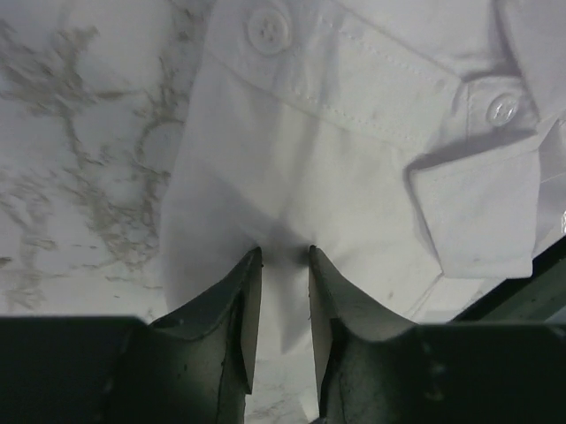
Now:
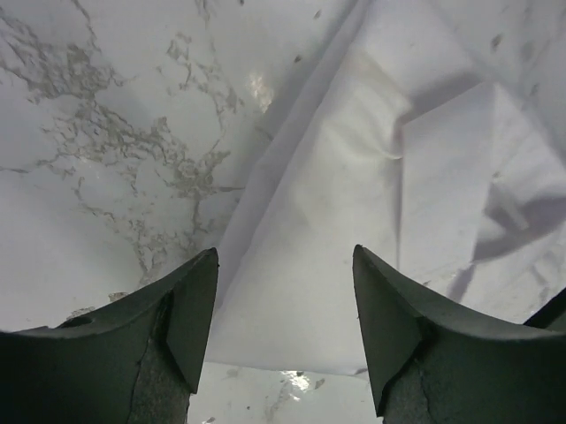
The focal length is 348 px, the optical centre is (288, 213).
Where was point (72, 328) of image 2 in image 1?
on the gripper
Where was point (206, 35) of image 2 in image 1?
out of view
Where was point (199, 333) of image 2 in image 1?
on the gripper
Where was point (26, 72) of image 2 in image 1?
out of view
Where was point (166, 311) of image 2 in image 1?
on the gripper
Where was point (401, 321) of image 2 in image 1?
on the gripper
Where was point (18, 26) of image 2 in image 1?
out of view
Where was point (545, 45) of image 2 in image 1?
out of view
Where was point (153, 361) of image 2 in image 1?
on the gripper
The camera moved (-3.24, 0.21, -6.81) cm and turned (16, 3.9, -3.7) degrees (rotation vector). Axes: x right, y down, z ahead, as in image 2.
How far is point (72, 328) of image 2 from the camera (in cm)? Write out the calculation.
In image 1: it moves with the camera, so can't triangulate
Estimated depth ≈ 6.9 cm
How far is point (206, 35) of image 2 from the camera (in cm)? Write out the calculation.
In image 1: out of view, so can't triangulate
Estimated depth ≈ 15.6 cm
